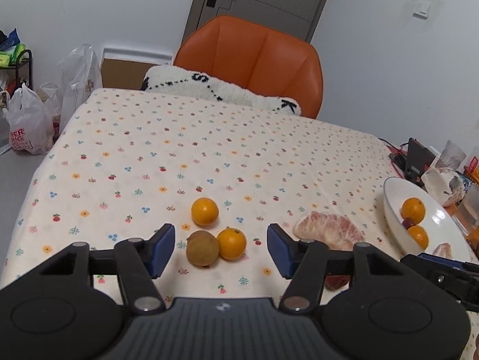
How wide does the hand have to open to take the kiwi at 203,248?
2.5 centimeters

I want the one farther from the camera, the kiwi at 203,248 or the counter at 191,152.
the counter

